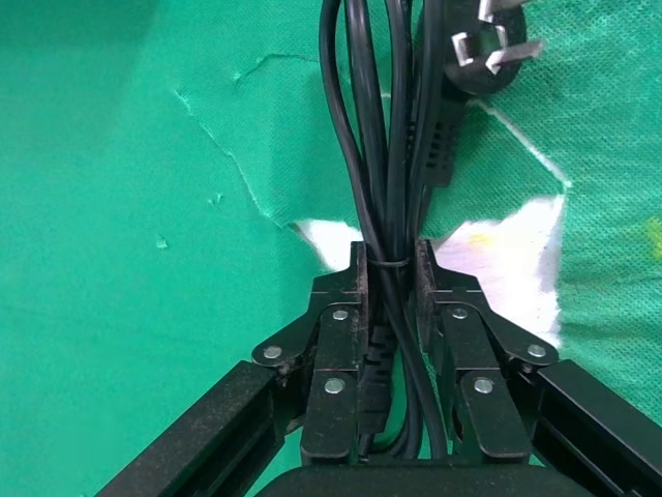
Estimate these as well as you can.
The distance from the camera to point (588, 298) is 0.155 m.
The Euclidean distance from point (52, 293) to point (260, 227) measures 0.160 m.
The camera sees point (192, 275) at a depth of 0.239 m.
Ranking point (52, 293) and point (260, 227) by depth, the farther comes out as point (52, 293).
